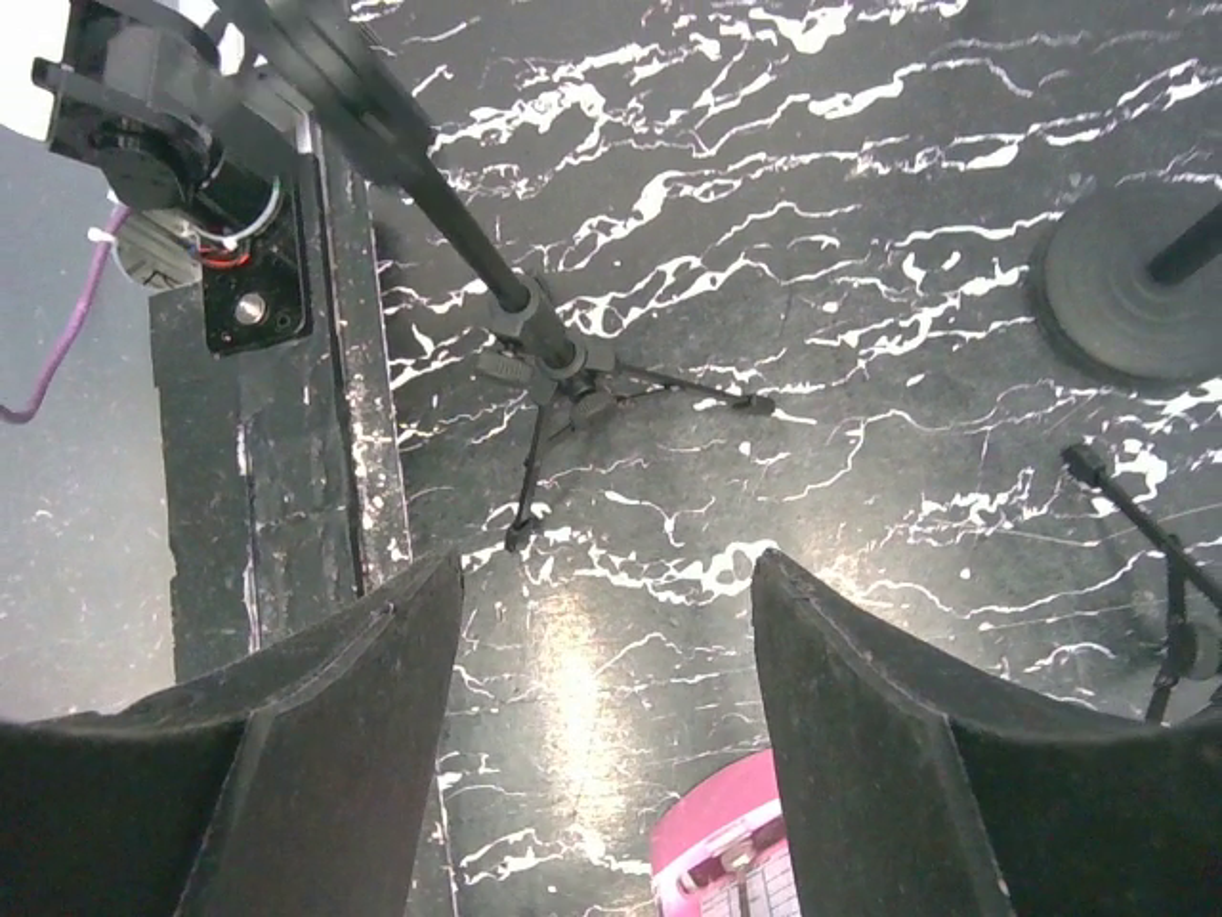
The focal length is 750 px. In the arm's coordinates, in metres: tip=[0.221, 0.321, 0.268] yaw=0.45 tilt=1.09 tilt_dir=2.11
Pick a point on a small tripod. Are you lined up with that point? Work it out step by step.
Small tripod: at (548, 367)
Spot straight below the gripper: (693, 606)
Offset right in the picture ≈ -0.055 m
Offset up in the picture ≈ 0.102 m
Picture right, in the arm's axes = (cos(yaw), sin(yaw)) = (cos(0.45), sin(0.45)) = (0.900, 0.435)
Picture up, in the arm's axes = (-sin(yaw), cos(yaw)) = (-0.435, 0.900)
Move = offset right × picture right + offset up × picture up = -0.055 × (0.900, 0.435) + 0.102 × (-0.435, 0.900) = (-0.094, 0.068) m
Target = tip + move = (0.221, 0.321) + (-0.094, 0.068) = (0.127, 0.389) m
Length of the move = √((-0.094)² + 0.068²) = 0.116 m
Lined up (within 0.02 m)? 0.116 ≥ 0.02, so no
